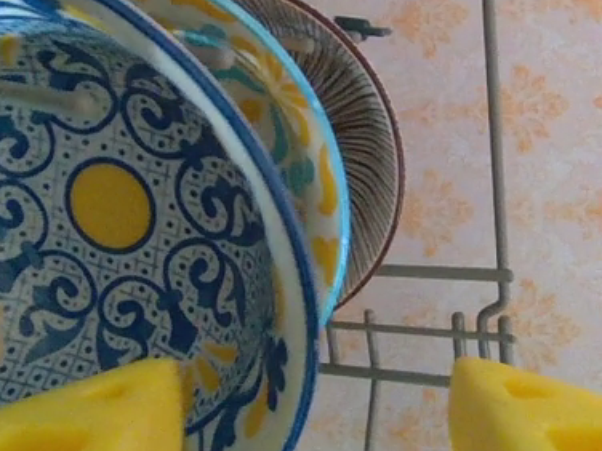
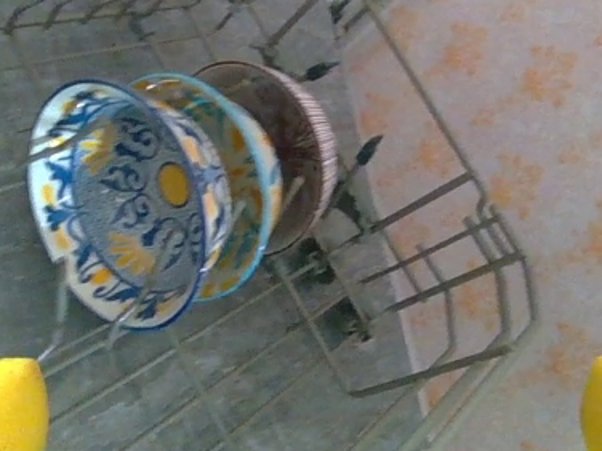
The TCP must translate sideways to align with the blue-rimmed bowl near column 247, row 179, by 3 centimeters to the left.
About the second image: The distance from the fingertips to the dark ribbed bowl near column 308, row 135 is 24 centimeters.
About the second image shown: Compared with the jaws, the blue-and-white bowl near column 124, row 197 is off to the left.
